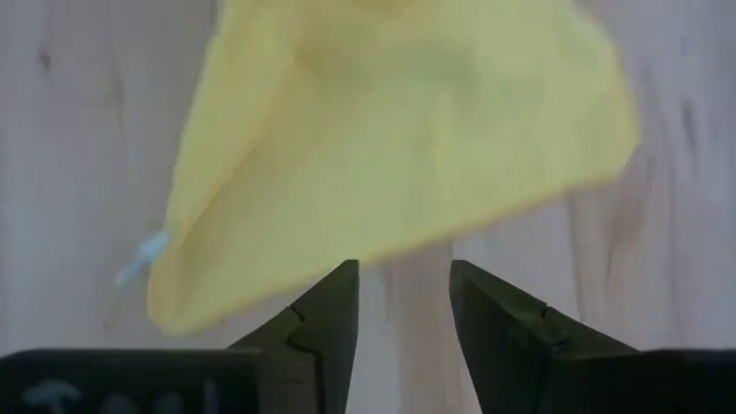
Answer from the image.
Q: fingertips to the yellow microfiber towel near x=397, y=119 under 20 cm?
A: yes
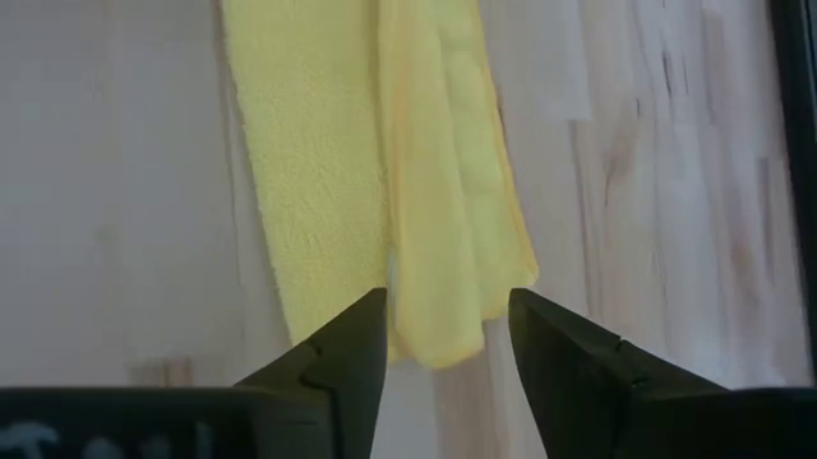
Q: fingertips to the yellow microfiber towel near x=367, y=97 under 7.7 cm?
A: no
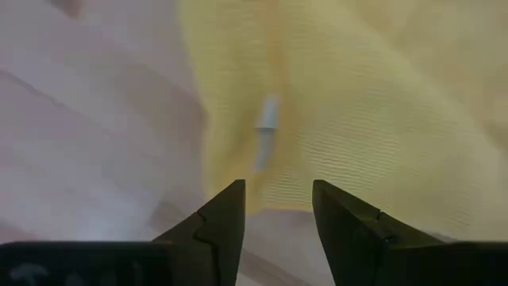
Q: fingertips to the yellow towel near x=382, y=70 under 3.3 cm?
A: no
